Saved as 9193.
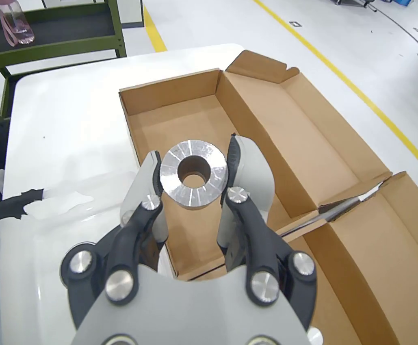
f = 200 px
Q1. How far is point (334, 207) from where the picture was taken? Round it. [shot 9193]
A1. 27 centimeters.

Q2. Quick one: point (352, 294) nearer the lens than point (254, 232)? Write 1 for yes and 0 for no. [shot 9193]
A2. 0

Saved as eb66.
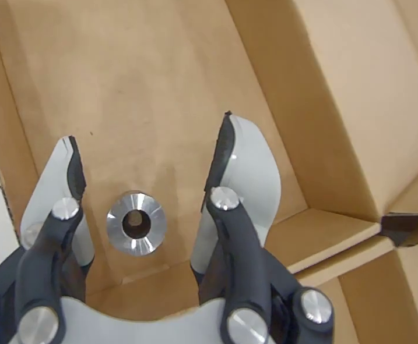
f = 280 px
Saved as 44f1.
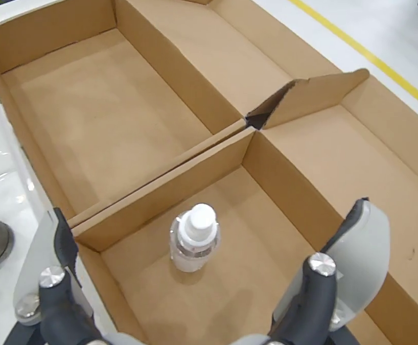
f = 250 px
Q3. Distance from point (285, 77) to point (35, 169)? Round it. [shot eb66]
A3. Roughly 20 centimeters in a straight line.

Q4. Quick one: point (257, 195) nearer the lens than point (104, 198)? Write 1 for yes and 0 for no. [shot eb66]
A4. 1

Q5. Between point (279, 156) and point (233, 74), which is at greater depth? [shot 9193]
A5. Point (233, 74), it's more distant.

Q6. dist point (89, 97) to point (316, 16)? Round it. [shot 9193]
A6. I get 272 centimeters.

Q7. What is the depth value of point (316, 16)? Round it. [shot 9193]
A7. I'd say 200 centimeters.

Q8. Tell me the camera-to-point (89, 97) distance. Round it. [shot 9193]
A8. Approximately 40 centimeters.

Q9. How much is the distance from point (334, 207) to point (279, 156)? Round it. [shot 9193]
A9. It comes to 10 centimeters.

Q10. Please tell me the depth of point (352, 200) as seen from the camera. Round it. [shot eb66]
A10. That's 21 centimeters.

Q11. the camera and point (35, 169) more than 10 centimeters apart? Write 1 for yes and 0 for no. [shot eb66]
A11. 1

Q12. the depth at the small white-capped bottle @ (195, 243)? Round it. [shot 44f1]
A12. It's roughly 16 centimeters from the lens.

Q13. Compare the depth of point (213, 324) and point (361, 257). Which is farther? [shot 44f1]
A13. point (213, 324)

